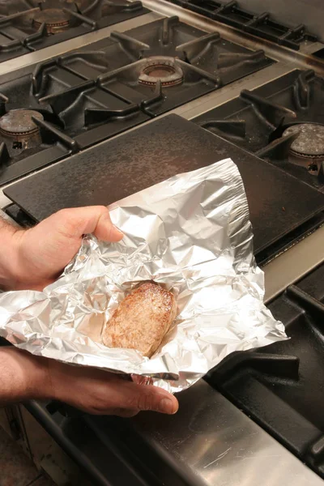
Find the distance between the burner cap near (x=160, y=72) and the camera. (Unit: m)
Approx. 1.84 m.
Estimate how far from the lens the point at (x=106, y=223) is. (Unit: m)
Approx. 1.26 m.
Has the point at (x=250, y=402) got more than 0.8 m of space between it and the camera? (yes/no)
Yes.
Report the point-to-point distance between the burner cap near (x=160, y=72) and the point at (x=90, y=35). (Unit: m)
Approx. 0.24 m.
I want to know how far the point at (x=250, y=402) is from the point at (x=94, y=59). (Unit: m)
Approx. 1.00 m.
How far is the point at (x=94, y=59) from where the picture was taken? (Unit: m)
Approx. 1.87 m.
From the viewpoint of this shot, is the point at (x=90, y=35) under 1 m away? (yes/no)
No.
